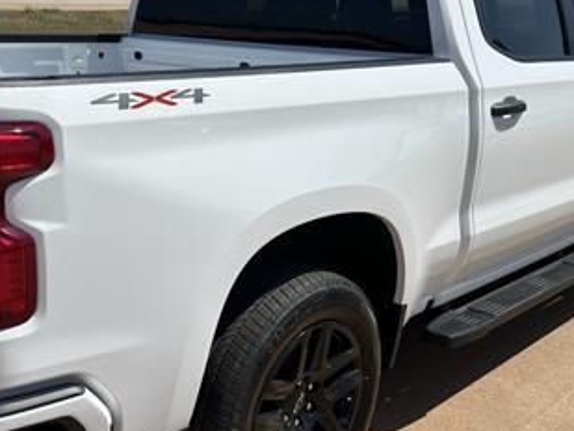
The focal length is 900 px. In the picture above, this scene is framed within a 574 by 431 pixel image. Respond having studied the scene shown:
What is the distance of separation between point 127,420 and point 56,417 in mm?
243

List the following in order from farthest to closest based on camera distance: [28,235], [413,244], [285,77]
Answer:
[413,244] → [285,77] → [28,235]

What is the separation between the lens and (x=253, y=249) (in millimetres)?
2504

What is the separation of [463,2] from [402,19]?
231 millimetres

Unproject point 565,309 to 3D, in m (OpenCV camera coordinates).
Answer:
(1.54, 0.52, 5.16)

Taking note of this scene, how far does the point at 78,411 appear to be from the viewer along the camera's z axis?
2119 millimetres

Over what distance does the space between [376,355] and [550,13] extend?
188 centimetres

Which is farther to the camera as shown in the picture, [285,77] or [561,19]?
[561,19]

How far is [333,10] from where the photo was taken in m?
3.66

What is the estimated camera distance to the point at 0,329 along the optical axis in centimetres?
197

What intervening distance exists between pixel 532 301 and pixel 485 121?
2.85 feet

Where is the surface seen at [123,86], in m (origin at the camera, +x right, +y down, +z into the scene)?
(-0.38, -0.30, 2.10)

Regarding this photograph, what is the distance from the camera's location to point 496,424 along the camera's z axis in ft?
12.4

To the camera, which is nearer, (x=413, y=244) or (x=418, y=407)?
(x=413, y=244)

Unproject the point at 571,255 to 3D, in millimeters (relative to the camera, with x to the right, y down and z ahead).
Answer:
(1373, 192, 4517)

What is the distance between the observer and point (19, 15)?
2201 cm

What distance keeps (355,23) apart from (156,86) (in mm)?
1576

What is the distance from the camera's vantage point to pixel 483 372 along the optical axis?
4276mm

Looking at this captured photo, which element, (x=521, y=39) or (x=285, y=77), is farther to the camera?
(x=521, y=39)

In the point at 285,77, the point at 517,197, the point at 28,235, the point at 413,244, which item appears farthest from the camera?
the point at 517,197

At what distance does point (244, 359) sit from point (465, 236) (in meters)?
1.26

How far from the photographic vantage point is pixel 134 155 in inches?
83.6

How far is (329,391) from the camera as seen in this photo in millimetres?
2958
